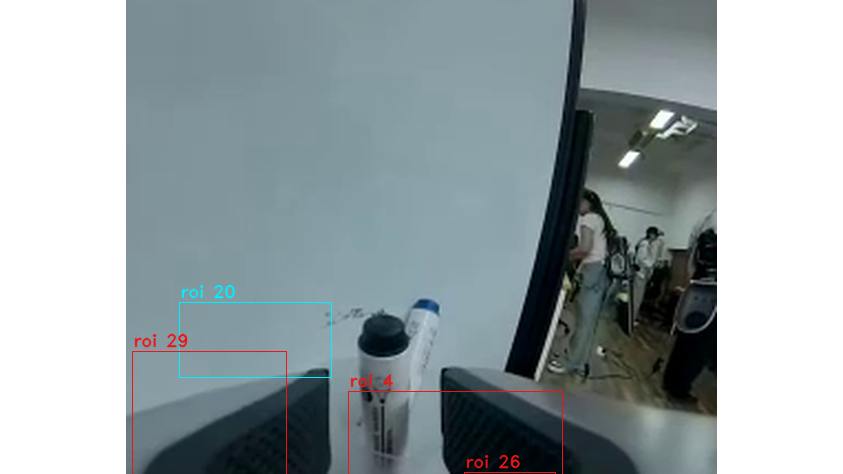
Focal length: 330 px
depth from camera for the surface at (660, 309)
Approx. 376 cm
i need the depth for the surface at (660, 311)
Approx. 376 cm
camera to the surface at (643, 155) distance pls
Approx. 344 cm
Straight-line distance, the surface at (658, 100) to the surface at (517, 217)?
Approx. 257 cm
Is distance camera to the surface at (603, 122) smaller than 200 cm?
No
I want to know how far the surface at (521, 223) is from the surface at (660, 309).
Approx. 466 cm
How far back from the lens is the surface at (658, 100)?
Approx. 202 cm
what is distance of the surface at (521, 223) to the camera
Approx. 26 cm
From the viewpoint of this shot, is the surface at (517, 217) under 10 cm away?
No
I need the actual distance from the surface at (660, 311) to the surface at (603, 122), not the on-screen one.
Approx. 243 cm
